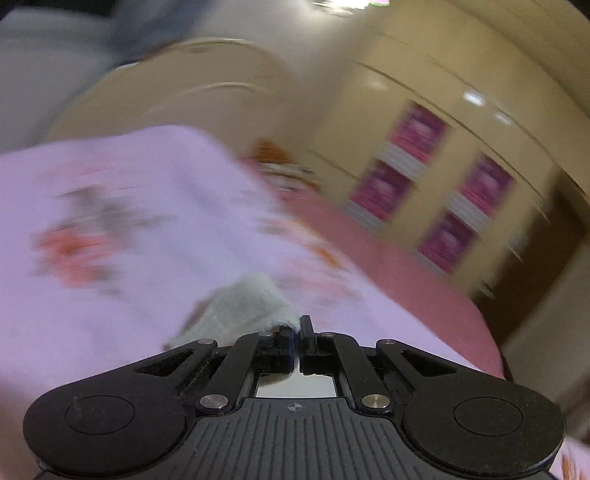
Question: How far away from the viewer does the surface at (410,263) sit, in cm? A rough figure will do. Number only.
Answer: 165

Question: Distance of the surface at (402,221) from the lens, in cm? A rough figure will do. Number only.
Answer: 225

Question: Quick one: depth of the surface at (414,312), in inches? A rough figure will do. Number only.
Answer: 42

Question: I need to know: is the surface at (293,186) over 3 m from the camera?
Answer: no

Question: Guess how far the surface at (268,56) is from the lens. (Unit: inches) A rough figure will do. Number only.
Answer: 41

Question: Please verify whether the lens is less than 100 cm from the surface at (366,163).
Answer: no

